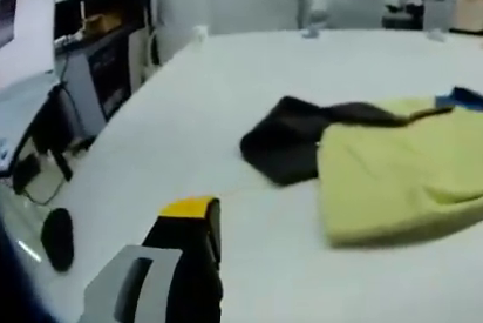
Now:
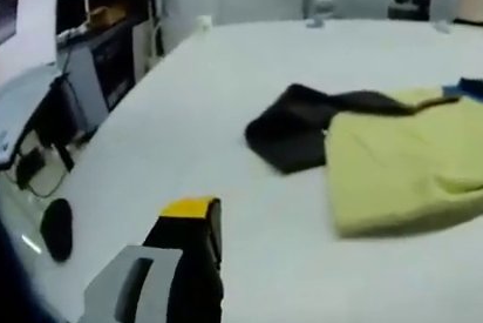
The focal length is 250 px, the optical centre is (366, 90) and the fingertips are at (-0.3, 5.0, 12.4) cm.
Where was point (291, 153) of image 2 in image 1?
[284, 165]
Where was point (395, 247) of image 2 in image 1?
[388, 256]
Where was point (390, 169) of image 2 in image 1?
[383, 180]
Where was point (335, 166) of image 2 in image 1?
[328, 178]
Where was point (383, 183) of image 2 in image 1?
[376, 194]
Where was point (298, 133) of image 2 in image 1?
[291, 145]
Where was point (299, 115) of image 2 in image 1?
[292, 127]
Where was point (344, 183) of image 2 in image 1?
[336, 195]
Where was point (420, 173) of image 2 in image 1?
[412, 183]
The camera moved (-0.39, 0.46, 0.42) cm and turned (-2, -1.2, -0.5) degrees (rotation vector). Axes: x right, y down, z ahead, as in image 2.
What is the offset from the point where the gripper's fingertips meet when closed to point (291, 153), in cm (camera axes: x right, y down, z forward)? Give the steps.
Same point in image 1: (284, 165)
Lens distortion: small
Without the rotation = (284, 165) rotated by (2, 1.2, 0.5) degrees = (290, 154)
Parallax in x = 290 - 291 = -1 px, too small to triangulate
Estimated depth ≈ 31.1 cm
Right of the camera ≈ -9.8 cm
Down from the camera ≈ 8.3 cm
From the fingertips = (right, down, depth) - fingertips = (-9.8, 8.3, 31.1) - (-0.3, 5.0, 12.4) = (-9.5, 3.3, 18.7) cm
Would closing now pinch that exact spot? no
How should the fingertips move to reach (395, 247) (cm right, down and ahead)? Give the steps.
Same point in image 1: (388, 256)
Lens distortion: too large to triangulate
Estimated depth ≈ 21.1 cm
Right of the camera ≈ 2.9 cm
Down from the camera ≈ 15.5 cm
From the fingertips = (right, down, depth) - fingertips = (2.9, 15.5, 21.1) - (-0.3, 5.0, 12.4) = (3.2, 10.5, 8.7) cm
Would closing now pinch that exact spot? no
